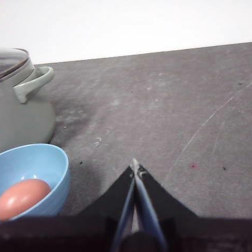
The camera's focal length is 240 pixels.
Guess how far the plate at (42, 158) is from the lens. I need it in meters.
Maybe 0.310 m.

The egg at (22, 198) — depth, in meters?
Around 0.259 m.

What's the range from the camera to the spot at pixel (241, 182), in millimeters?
Depth: 267 mm.

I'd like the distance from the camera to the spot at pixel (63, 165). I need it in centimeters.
About 28.8 cm.

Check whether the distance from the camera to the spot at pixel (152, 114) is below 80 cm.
yes

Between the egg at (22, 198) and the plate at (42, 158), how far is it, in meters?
Approximately 0.062 m.

